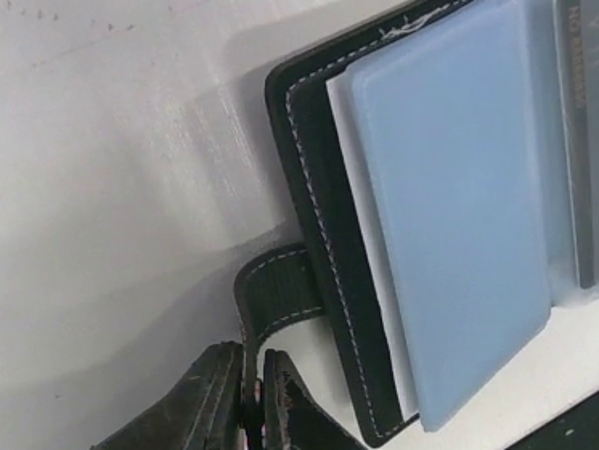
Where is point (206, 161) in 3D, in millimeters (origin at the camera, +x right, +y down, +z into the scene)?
(-21, -14, 140)

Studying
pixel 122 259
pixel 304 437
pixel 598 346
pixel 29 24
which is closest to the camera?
pixel 304 437

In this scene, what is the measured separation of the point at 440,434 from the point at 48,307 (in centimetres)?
13.3

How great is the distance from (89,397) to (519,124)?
0.124 m

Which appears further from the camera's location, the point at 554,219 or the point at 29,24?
the point at 554,219

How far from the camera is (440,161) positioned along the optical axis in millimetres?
146

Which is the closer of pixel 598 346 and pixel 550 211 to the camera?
pixel 550 211

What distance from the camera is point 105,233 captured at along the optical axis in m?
0.135

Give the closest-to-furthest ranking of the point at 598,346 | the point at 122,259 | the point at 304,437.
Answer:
1. the point at 304,437
2. the point at 122,259
3. the point at 598,346

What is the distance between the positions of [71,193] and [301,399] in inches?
2.56

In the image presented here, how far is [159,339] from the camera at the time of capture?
14.8cm

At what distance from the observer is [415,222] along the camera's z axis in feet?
0.481

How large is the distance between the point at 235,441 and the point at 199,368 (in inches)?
0.86

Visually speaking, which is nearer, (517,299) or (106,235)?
(106,235)

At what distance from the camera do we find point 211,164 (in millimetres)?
140

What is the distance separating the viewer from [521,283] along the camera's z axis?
6.92 inches

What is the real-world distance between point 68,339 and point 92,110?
0.051m

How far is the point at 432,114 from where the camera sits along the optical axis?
0.142m

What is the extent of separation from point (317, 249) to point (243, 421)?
0.049m

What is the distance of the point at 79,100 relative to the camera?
125 mm

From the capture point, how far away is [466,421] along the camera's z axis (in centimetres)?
20.6

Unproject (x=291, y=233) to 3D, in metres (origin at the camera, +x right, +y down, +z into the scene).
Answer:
(-0.002, 0.002, 0.155)

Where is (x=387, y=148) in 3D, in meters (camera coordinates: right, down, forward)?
(0.018, -0.016, 0.136)
